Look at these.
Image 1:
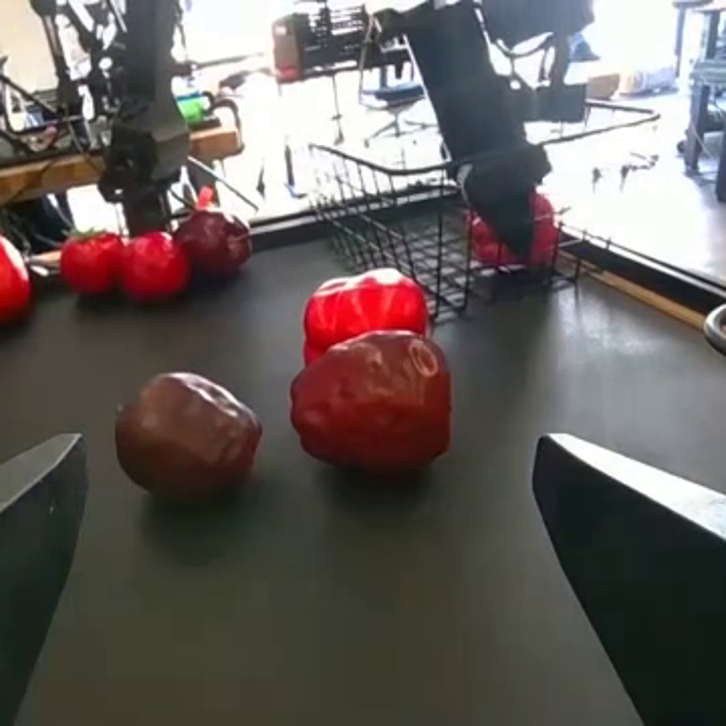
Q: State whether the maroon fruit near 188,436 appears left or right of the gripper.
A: Left.
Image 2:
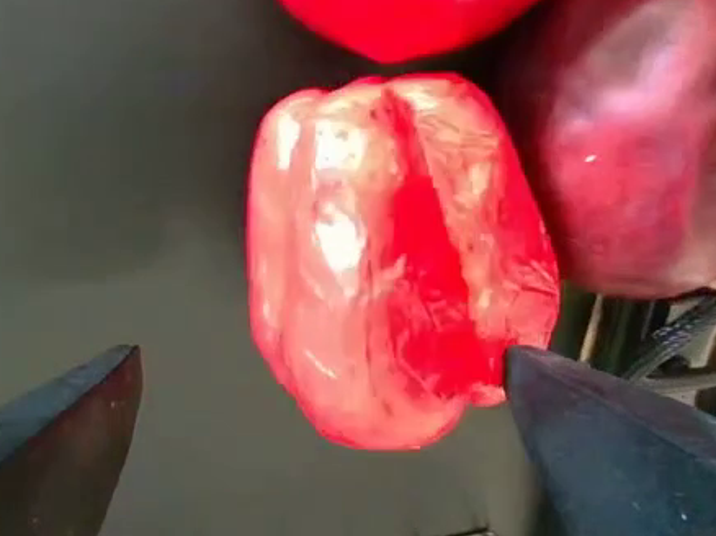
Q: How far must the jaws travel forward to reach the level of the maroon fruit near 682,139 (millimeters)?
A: 31 mm.
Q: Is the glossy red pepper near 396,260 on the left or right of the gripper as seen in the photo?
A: Right.
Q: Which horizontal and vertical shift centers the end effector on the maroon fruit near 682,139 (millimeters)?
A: 81 mm to the right, 45 mm up.
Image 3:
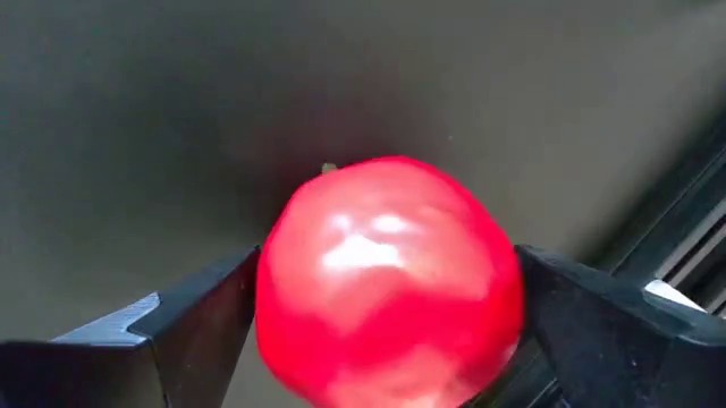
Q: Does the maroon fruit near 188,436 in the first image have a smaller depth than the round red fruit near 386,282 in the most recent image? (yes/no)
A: No.
